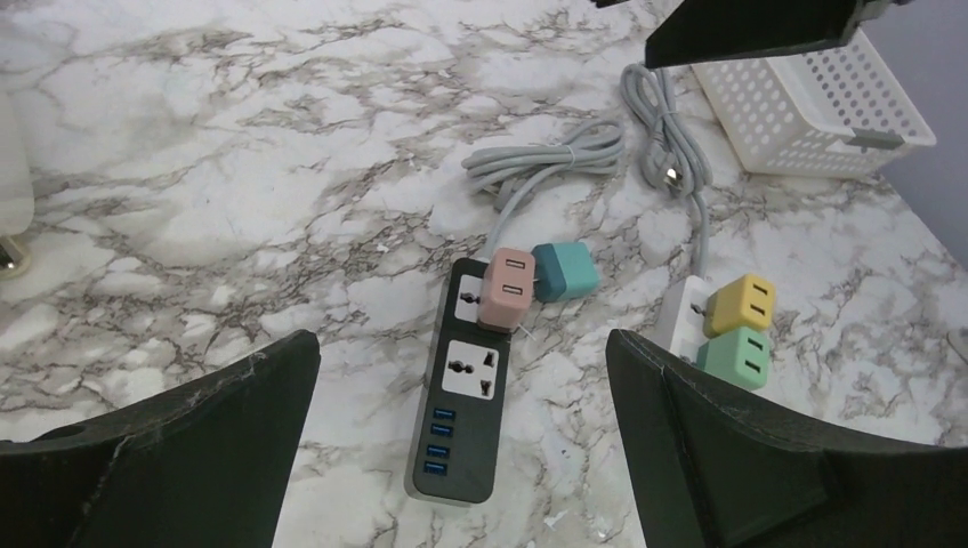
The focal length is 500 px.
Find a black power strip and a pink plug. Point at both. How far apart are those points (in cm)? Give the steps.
Black power strip: at (452, 467), depth: about 28.7 cm
Pink plug: at (509, 274), depth: about 30.2 cm
Difference across the image: about 11.7 cm
Depth difference = 30.2 - 28.7 = 1.5 cm
Distance = sqrt(difference across the image^2 + depth difference^2) = sqrt(11.7^2 + 1.5^2) = 11.8 cm
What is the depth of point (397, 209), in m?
0.39
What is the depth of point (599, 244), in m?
0.43
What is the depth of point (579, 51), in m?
0.55
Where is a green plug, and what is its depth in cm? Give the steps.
Position in the image: (734, 354)
Edge pixels: (708, 342), (767, 367)
Size in pixels = sqrt((767 - 708)^2 + (367 - 342)^2) = 64 px
Actual size: about 4.2 cm
Depth = focal length * actual size / size in pixels = 500 * 4.2 / 64 = 32.8 cm
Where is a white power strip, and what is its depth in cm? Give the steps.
Position in the image: (680, 337)
Edge pixels: (660, 310), (704, 322)
Size in pixels = sqrt((704 - 660)^2 + (322 - 310)^2) = 46 px
Actual size: about 3.6 cm
Depth = focal length * actual size / size in pixels = 500 * 3.6 / 46 = 39.1 cm
